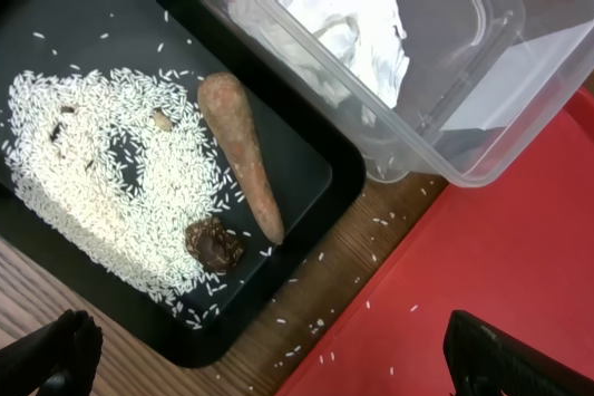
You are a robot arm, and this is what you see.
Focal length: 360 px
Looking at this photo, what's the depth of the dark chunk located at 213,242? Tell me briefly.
Along the camera's viewing axis, the dark chunk located at 213,242 is 24.6 cm out.
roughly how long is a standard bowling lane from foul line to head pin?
about 18 metres (60 feet)
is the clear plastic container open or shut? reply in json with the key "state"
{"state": "open"}
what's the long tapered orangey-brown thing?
it looks like a carrot.
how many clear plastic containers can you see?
just one
